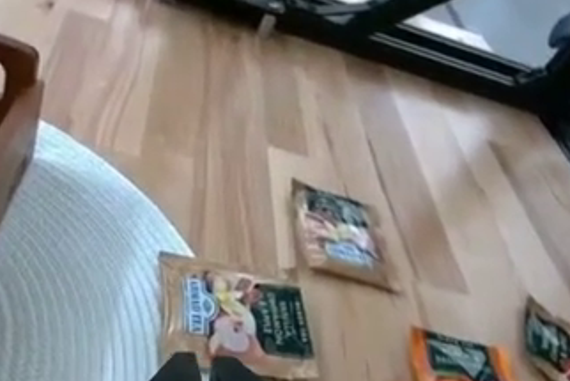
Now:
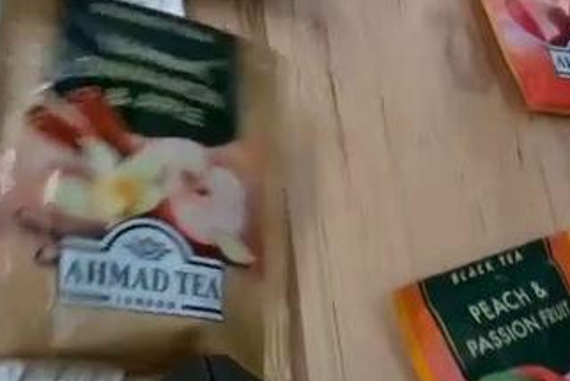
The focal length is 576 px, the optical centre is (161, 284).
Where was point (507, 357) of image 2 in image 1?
out of view
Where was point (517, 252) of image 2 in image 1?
out of view
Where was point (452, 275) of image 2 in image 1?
out of view
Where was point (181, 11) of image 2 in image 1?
out of view
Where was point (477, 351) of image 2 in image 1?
out of view
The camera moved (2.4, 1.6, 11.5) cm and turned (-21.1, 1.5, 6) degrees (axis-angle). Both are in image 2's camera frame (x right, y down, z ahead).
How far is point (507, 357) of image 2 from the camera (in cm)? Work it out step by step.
Same point in image 1: out of view, so can't triangulate
Depth ≈ 12.6 cm
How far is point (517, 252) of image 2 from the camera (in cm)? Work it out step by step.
Same point in image 1: out of view, so can't triangulate
Depth ≈ 13.9 cm
